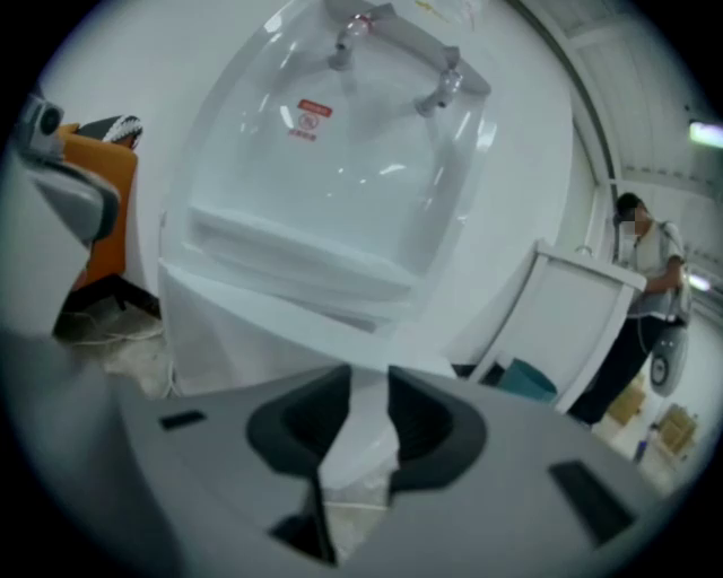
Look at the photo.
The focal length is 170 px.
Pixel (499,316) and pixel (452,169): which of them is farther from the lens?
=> pixel (499,316)
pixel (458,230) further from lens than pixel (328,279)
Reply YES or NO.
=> YES
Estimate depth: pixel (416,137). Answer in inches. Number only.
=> 6.2
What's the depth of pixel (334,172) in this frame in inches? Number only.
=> 6.0
